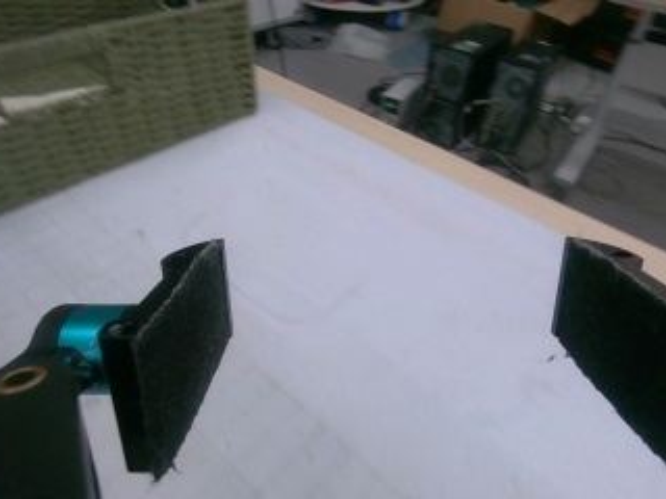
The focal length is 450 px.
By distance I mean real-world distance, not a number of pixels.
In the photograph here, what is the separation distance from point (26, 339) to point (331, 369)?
193 mm

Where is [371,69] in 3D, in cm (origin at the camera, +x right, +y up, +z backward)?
(20.3, 94.4, -236.2)

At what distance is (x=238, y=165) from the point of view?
1.446 feet

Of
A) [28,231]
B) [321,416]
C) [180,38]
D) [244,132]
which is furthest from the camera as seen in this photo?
[244,132]

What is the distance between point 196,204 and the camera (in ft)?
1.291

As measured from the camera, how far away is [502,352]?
296 mm

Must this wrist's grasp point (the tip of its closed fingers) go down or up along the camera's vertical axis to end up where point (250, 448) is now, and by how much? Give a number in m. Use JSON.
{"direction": "down", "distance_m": 0.101}

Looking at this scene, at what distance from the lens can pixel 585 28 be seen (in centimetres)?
239.9

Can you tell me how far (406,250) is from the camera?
362 millimetres

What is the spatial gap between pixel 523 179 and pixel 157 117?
4.797ft

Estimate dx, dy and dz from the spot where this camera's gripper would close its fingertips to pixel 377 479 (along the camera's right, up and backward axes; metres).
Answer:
(0.012, -0.114, -0.123)

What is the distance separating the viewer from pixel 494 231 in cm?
38.4

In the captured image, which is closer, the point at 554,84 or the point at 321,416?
the point at 321,416

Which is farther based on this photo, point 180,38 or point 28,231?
point 180,38

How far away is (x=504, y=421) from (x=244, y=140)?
0.360 meters

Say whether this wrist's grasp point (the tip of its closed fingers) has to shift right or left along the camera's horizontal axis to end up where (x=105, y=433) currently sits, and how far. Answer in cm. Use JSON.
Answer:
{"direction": "left", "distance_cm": 13.5}

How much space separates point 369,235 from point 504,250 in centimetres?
11.2

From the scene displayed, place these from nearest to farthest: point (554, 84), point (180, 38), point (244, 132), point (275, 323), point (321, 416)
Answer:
point (321, 416)
point (275, 323)
point (180, 38)
point (244, 132)
point (554, 84)

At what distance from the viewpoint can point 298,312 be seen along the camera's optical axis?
0.313 m

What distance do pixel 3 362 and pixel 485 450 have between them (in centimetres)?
28.8

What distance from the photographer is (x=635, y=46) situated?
1489 mm

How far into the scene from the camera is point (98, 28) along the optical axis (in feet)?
1.183

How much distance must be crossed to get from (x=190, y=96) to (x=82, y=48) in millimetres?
107

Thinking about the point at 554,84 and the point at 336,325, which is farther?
the point at 554,84

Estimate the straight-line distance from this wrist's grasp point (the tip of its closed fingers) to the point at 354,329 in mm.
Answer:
198

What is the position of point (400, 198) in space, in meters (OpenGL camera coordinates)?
(0.062, 0.047, -0.413)

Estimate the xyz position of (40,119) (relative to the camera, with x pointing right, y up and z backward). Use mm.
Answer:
(-231, 103, -362)
